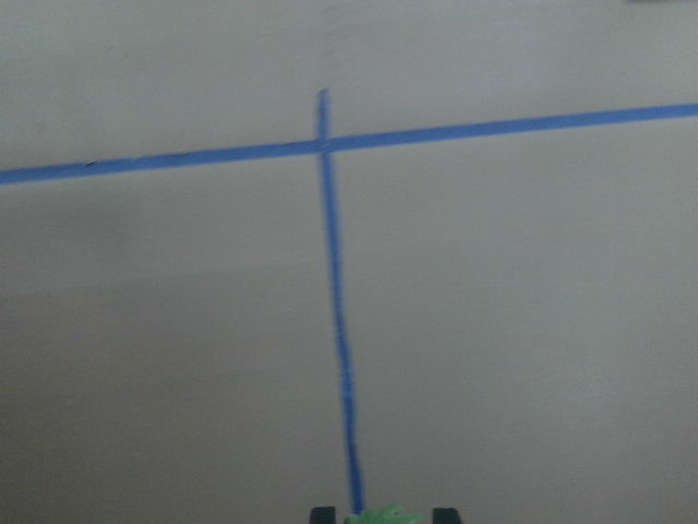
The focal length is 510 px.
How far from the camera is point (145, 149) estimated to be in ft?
1.167

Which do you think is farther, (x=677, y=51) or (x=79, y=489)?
(x=677, y=51)

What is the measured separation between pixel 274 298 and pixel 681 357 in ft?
1.026

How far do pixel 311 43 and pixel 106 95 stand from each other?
5.83 inches

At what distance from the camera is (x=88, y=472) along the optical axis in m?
0.358

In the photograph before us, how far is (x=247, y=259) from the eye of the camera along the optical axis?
0.362 metres

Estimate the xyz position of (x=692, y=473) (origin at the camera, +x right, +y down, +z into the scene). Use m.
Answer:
(0.265, 0.161, 0.390)

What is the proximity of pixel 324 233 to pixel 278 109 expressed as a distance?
0.093 m

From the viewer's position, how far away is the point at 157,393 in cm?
36.0

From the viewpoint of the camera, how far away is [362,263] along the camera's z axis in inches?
14.50

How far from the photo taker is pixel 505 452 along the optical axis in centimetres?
37.9

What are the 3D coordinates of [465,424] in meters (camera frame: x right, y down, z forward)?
(0.086, 0.118, 0.377)

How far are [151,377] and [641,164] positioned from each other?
15.49 inches

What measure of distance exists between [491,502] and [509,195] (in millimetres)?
229

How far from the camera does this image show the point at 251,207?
36.2 centimetres

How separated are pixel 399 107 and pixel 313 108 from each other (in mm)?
62

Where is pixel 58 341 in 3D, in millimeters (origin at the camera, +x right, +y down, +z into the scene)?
(-204, 53, 354)

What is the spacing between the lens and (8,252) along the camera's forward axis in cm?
35.1

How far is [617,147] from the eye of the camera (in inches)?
14.95

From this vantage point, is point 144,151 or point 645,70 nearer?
point 144,151
